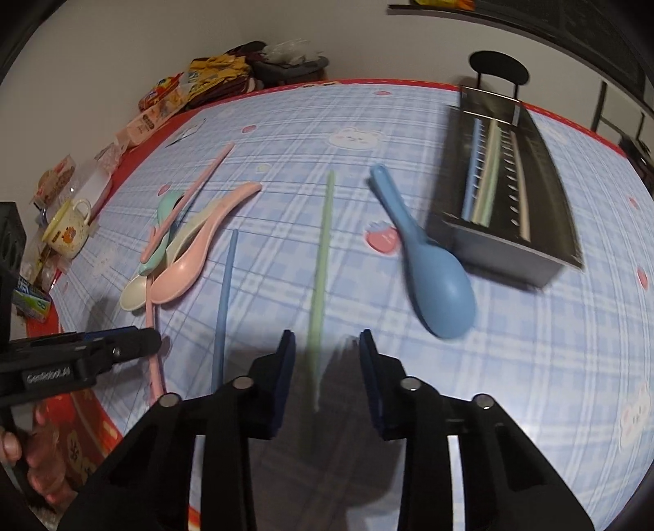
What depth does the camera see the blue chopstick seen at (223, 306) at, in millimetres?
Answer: The camera is 172 millimetres from the blue chopstick seen at (223, 306).
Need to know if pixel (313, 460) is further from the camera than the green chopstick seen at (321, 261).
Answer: no
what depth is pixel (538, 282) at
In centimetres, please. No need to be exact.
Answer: Maybe 12 centimetres.
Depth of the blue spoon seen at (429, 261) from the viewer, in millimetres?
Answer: Somewhere near 137 millimetres.
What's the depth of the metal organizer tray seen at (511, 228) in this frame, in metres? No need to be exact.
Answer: Approximately 0.15 metres.
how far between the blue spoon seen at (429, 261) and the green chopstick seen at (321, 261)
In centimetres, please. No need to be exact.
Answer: They're about 7 centimetres apart.
